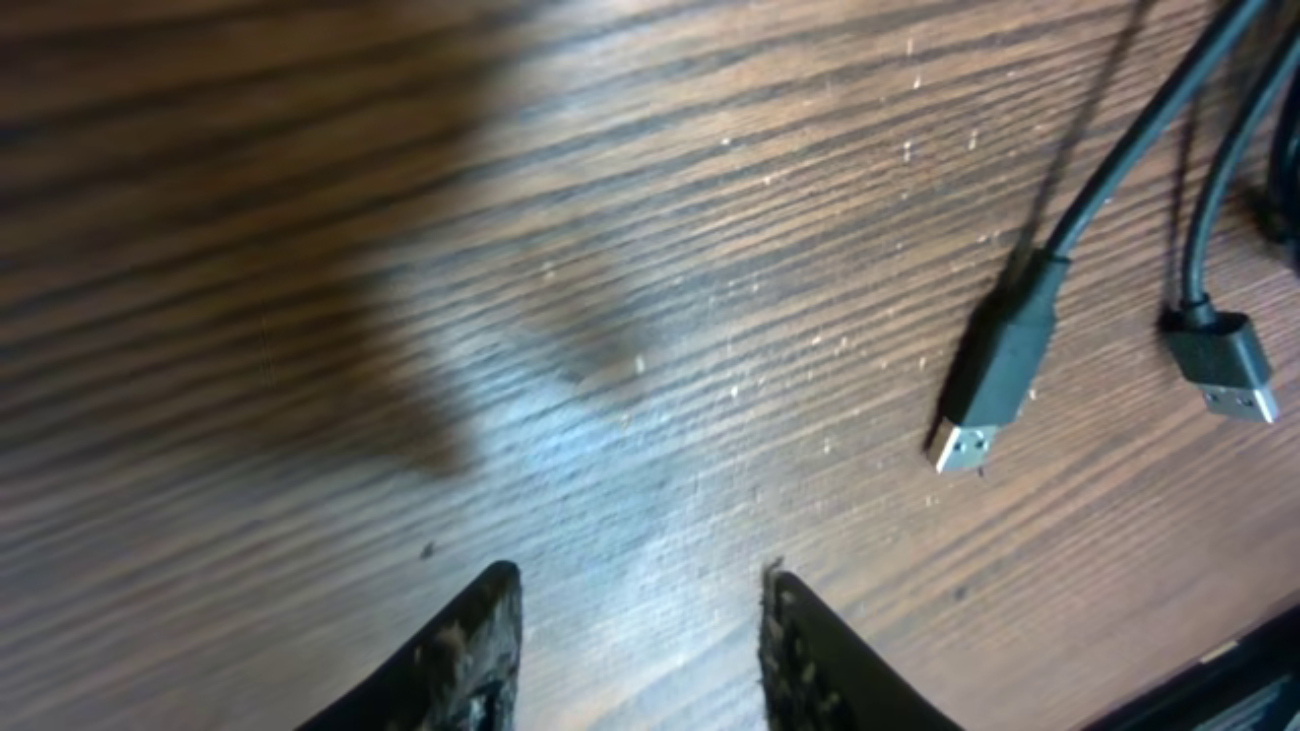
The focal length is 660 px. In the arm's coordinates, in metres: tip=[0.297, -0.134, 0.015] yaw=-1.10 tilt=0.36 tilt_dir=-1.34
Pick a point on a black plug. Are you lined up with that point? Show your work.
Black plug: at (1211, 338)
Going straight down, the gripper lands at: (597, 488)
Offset right in the image ≈ 0.140 m
Offset up in the image ≈ 0.010 m
Image right, in the arm's axes = (cos(yaw), sin(yaw)) = (cos(-1.10), sin(-1.10)) = (0.454, -0.891)
Image up, in the arm's axes = (-sin(yaw), cos(yaw)) = (0.891, 0.454)
Move = offset right · image right + offset up · image up = 0.140 · (0.454, -0.891) + 0.010 · (0.891, 0.454) = (0.072, -0.120) m
Target = tip + move = (0.297, -0.134) + (0.072, -0.120) = (0.369, -0.254) m
Length of the move = √(0.072² + (-0.120)²) = 0.140 m
Lined up (within 0.02 m)? 0.140 ≥ 0.02, so no
